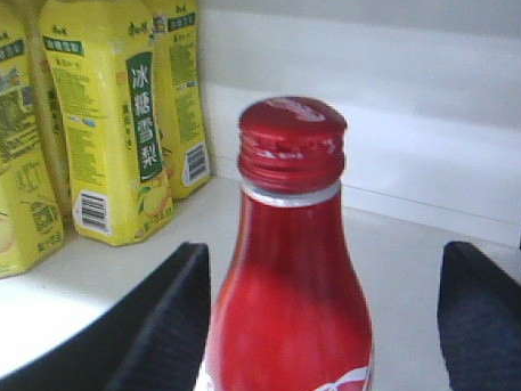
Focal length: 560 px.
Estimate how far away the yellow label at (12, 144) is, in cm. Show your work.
True size ≈ 16.3 cm
Endpoints: (12, 15), (12, 274)
Apparent size = 274 - 15 = 259 px
Depth = focal length × true size / apparent size = 560 × 16.3 / 259 = 35.2 cm
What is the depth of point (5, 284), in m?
0.364
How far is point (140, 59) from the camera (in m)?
0.367
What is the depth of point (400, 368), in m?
0.318
